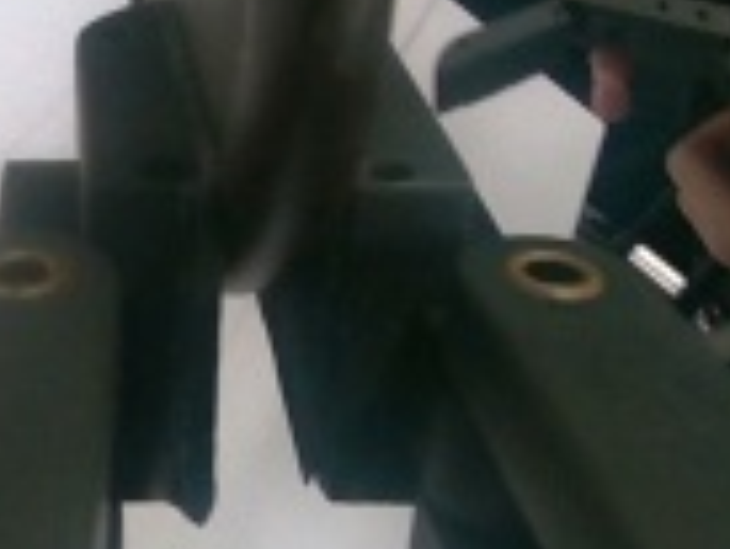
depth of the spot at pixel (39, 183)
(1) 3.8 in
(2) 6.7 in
1
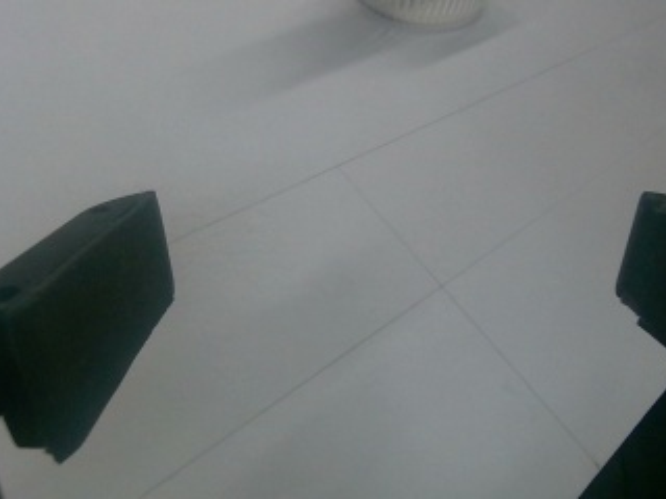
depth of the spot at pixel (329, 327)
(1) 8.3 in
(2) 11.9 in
1
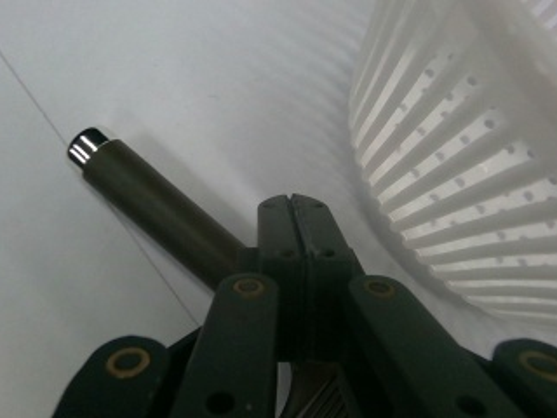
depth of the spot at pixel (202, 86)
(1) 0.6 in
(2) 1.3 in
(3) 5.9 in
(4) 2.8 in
3
